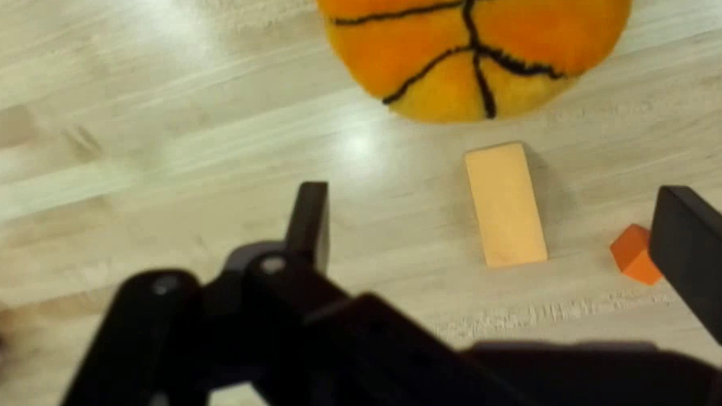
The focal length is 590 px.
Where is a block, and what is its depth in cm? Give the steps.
Location: (498, 171)
Opposite edges: (493, 147), (518, 264)
Size in pixels = sqrt((518 - 493)^2 + (264 - 147)^2) = 120 px
True size: about 7.5 cm
Distance from the camera = focal length * true size / size in pixels = 590 * 7.5 / 120 = 36.9 cm
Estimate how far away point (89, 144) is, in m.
0.39
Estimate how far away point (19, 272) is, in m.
0.45
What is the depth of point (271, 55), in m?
0.35
